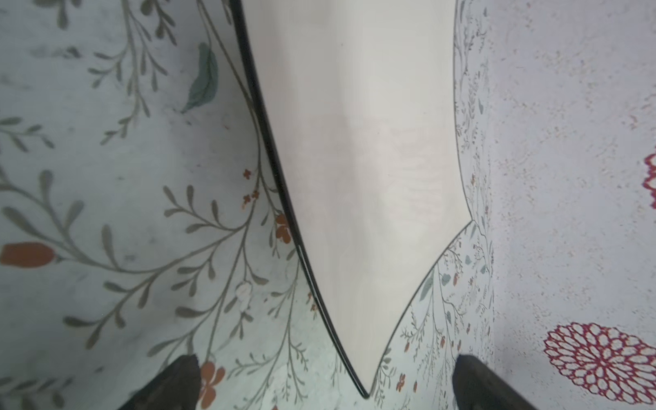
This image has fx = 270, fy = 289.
> In this picture, how far from the camera is the point at (130,225) in centimetres?
9.6 centimeters
> Length of the straight line joining the point at (446,80) and the point at (131,371) in centimetres?
30.5 centimeters
> Quick one: the point at (20,69) or the point at (131,371), which is farther out from the camera?
The point at (131,371)
> Looking at this photo, what's the depth of the point at (395,326) in centimetres?
23.6 centimeters
> I want to know how far the point at (46,15) is from the camera. Give it in centimetres.
7.9 centimeters
> Estimate the distance that separates the point at (620,89) and the point at (395,326). Give it in centimetres.
40.3 centimeters
